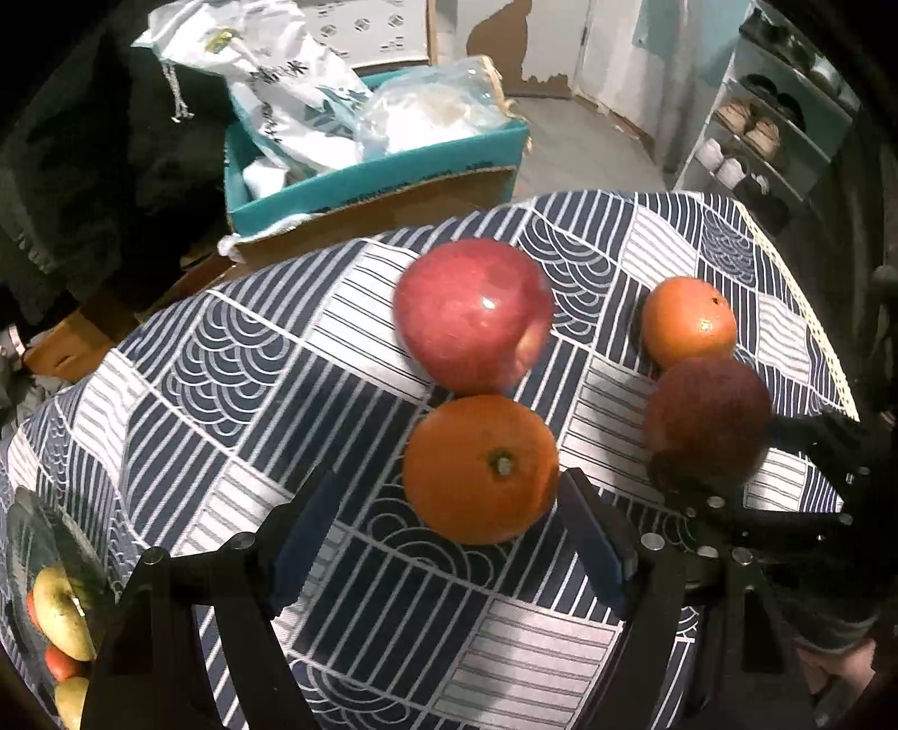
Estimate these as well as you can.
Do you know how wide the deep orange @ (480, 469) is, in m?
About 0.060 m.
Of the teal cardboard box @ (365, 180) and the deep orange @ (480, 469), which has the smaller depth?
The deep orange.
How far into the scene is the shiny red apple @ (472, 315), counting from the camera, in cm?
About 12.6 cm.
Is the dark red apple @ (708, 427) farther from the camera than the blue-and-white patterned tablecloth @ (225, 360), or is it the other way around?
The blue-and-white patterned tablecloth.
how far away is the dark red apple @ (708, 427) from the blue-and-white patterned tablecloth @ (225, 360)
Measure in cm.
About 24.3 cm.
